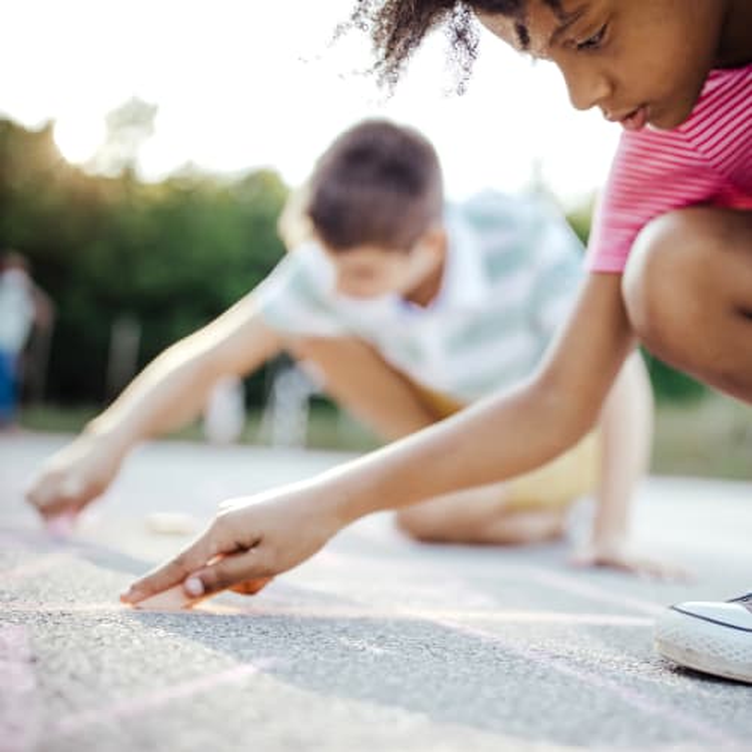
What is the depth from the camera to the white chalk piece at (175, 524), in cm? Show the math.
Opposite edges: (144, 523), (200, 525)
True size across the line of sight ≈ 15.2 cm
Apparent size = √((200 − 144)² + (525 − 523)²) = 56 px
Focal length ≈ 1010 px
Depth = focal length × true size ÷ apparent size = 1010 × 15.2 ÷ 56 = 274.1 cm
